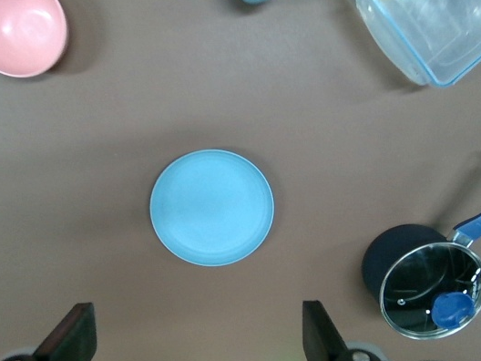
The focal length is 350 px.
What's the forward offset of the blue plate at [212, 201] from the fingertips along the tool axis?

42.9 cm in the pointing direction.

